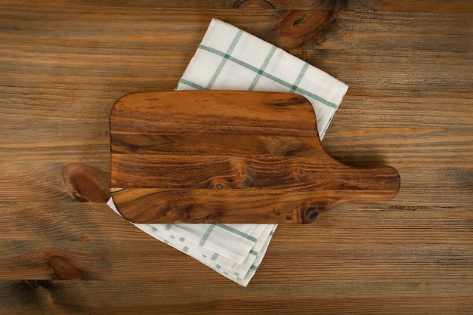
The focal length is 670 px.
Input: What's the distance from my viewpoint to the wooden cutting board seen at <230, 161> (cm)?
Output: 85.8 centimetres or so.
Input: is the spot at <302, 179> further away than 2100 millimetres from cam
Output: no
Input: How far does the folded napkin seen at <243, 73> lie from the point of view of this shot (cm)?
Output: Its depth is about 90.3 centimetres.
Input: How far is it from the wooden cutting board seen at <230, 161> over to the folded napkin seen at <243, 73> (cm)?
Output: ~12.8 centimetres
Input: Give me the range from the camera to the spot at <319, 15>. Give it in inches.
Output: It's roughly 37.6 inches from the lens.
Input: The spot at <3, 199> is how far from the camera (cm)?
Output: It's 93.2 centimetres away.
